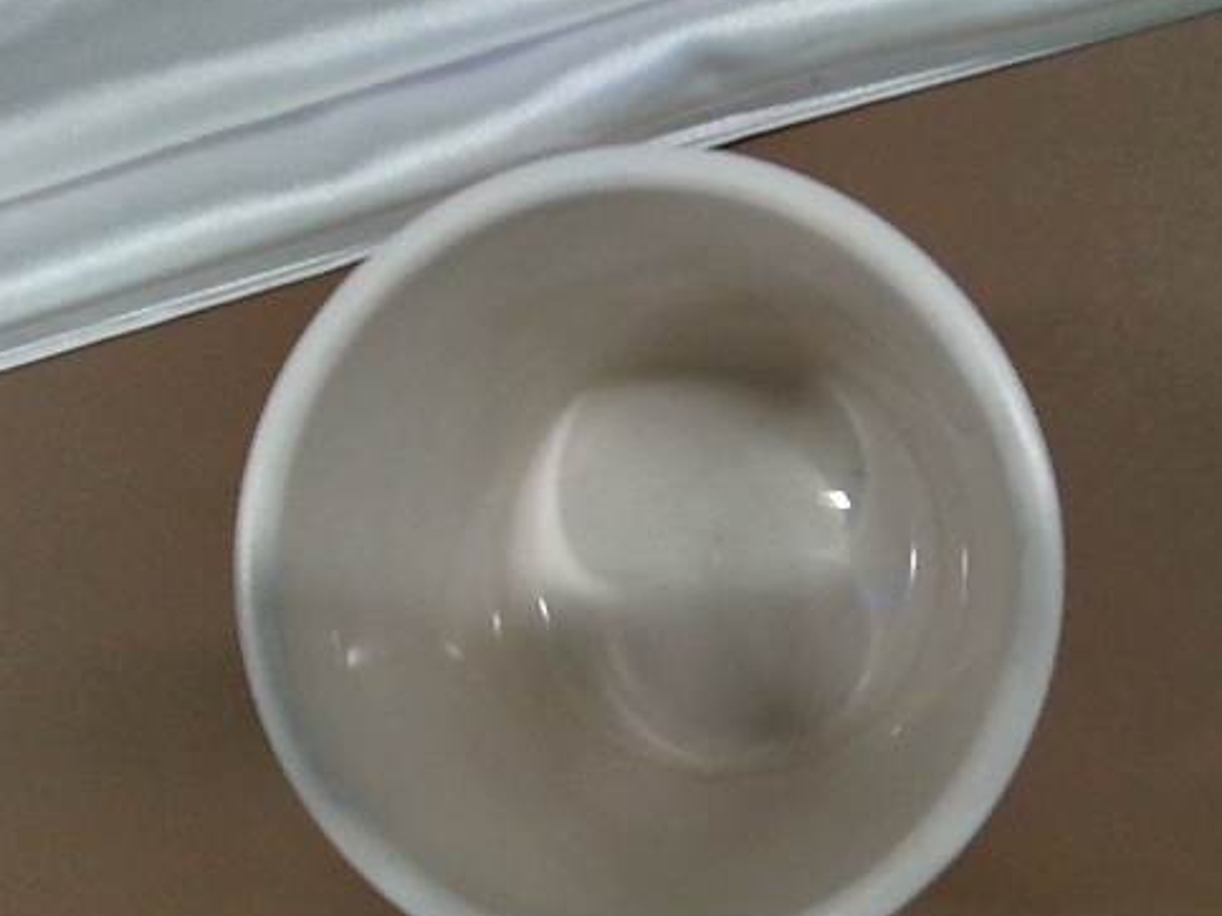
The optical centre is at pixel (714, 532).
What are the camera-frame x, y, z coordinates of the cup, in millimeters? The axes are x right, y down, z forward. (-12, -1, 184)
